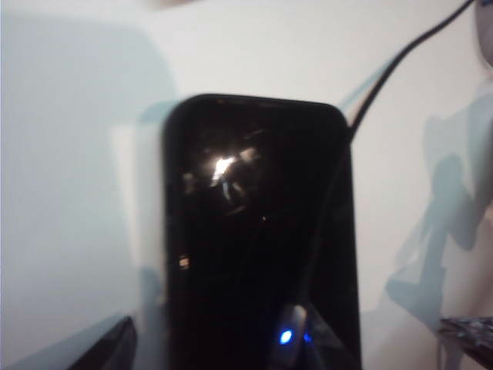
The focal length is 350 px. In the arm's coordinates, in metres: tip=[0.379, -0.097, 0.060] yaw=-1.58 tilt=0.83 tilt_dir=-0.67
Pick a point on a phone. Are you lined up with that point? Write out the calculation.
Phone: pixel (254, 216)
Spot straight below the gripper: (197, 315)
Offset right in the image ≈ 0.019 m
Offset up in the image ≈ 0.030 m
Image right, in the arm's axes = (cos(yaw), sin(yaw)) = (cos(-1.58), sin(-1.58)) = (-0.009, -1.000)
Image up, in the arm's axes = (-sin(yaw), cos(yaw)) = (1.000, -0.009)
Move = offset right × image right + offset up × image up = 0.019 × (-0.009, -1.000) + 0.030 × (1.000, -0.009) = (0.030, -0.019) m
New position = tip + move = (0.379, -0.097) + (0.030, -0.019) = (0.409, -0.116) m
Distance to move = √(0.030² + (-0.019)²) = 0.036 m
Lined up (within 0.02 m)? 0.036 ≥ 0.02, so no
